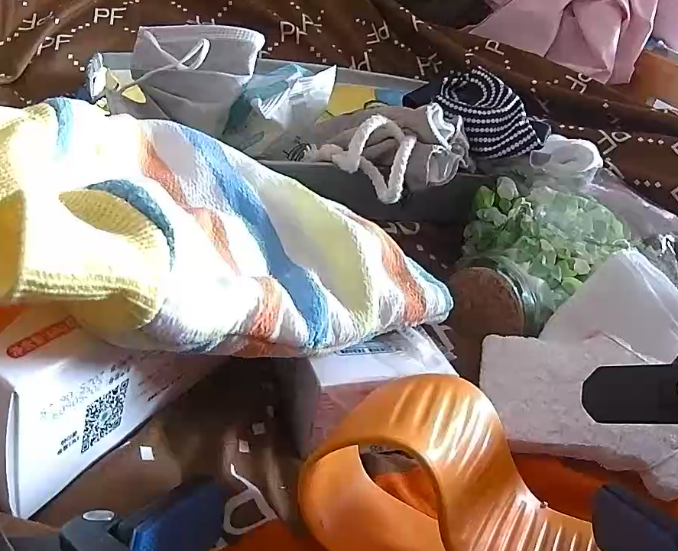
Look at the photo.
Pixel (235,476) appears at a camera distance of 15.1 centimeters.
